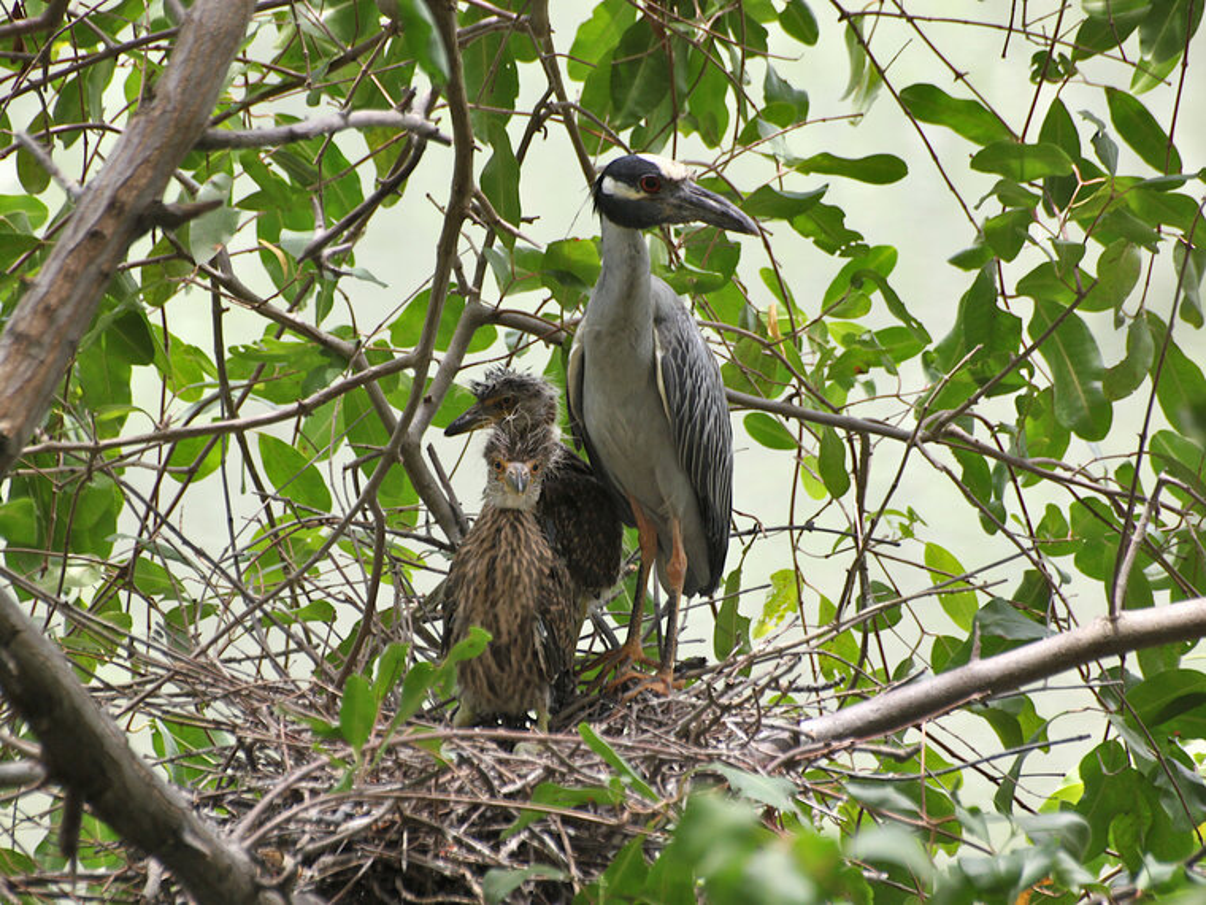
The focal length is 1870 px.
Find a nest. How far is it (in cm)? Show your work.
Pixel: (492, 789)
Opposite edges: (235, 832), (792, 742)
Size in the image = sqrt((792 - 235)**2 + (832 - 742)**2) = 564 px
Physical size ~ 48.0 cm
Distance = focal length * physical size / size in the image = 1870 * 48.0 / 564 = 159.1 cm
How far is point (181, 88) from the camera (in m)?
1.309
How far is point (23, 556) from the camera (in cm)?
192.4
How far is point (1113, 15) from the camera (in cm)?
180.1
